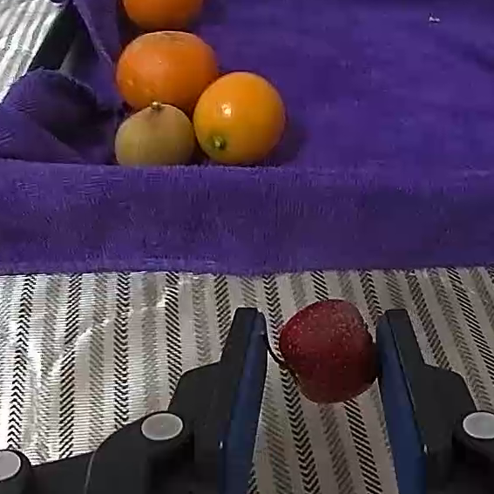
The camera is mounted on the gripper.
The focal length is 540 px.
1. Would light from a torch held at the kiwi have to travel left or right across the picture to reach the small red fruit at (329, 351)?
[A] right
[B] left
A
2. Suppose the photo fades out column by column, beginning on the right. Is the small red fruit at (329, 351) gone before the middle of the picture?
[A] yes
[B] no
A
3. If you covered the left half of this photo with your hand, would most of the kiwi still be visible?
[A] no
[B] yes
A
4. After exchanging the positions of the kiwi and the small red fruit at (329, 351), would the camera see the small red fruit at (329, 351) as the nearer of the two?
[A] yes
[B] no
B
